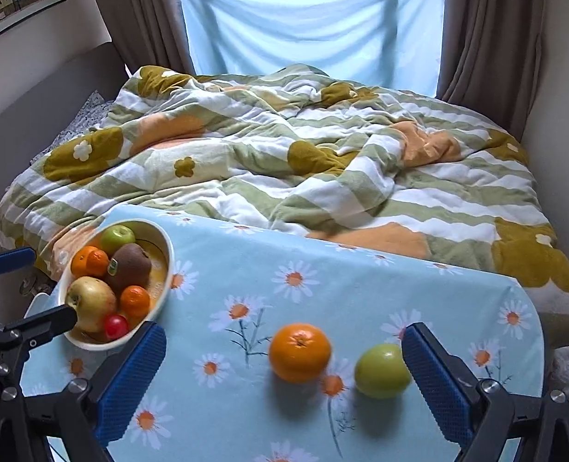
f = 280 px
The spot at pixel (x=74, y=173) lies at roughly 30.7 in from the camera.
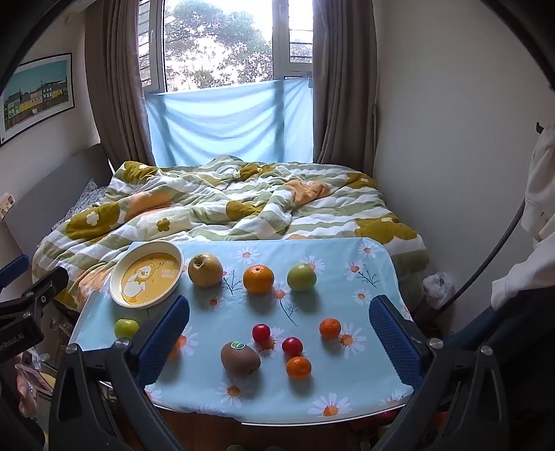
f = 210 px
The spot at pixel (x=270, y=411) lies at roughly 9.1 in from the camera.
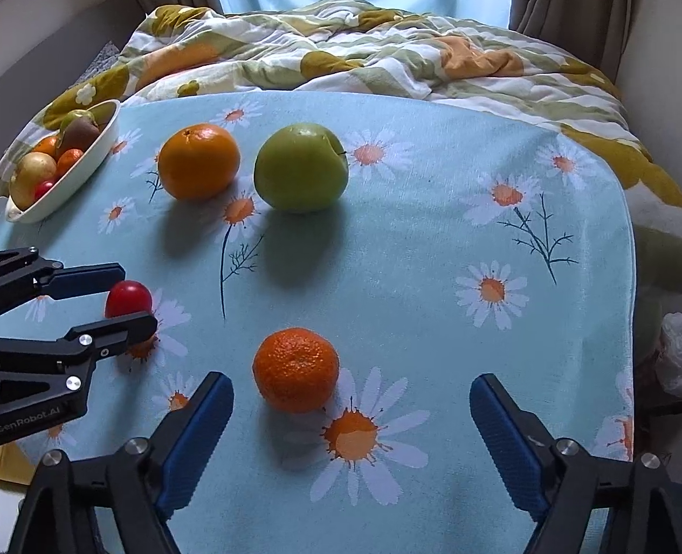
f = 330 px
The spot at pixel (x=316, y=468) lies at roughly 5.1 in from the camera.
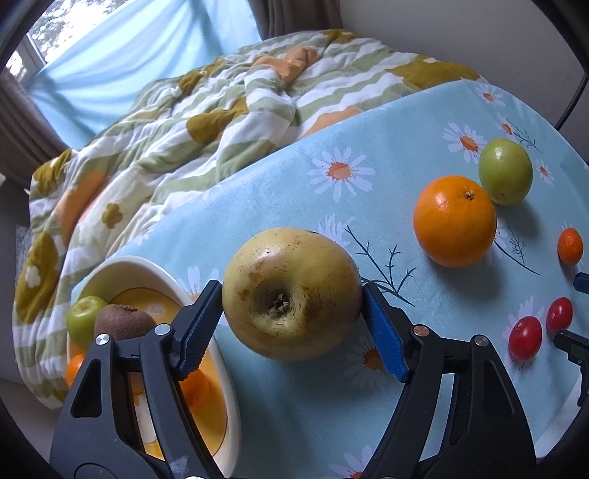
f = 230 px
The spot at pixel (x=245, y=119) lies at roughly 15.8 in from the camera.
